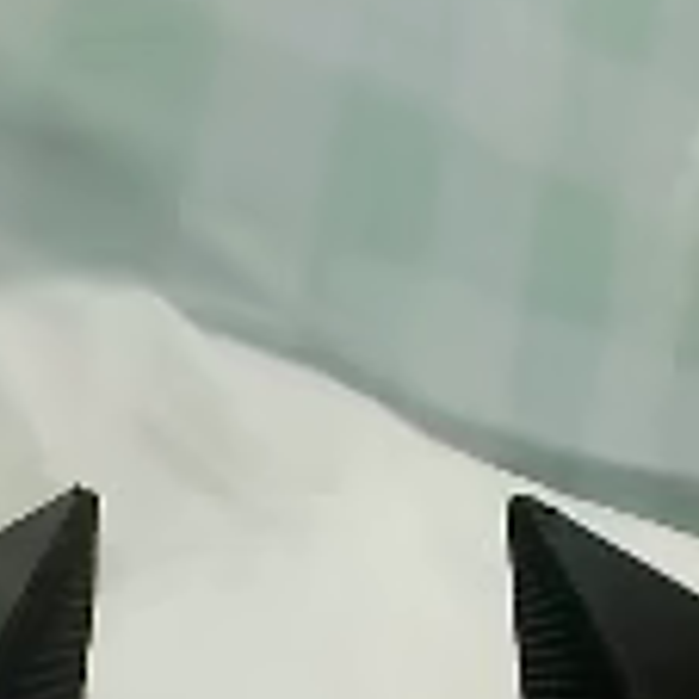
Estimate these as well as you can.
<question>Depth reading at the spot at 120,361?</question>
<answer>roughly 0.301 m</answer>
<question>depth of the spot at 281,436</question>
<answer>roughly 0.333 m</answer>
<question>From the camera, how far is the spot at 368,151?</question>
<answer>roughly 0.347 m</answer>
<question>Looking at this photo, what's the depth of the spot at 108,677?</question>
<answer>roughly 0.303 m</answer>
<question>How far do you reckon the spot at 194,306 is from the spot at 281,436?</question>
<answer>roughly 0.039 m</answer>
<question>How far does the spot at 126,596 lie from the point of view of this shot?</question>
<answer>roughly 0.305 m</answer>
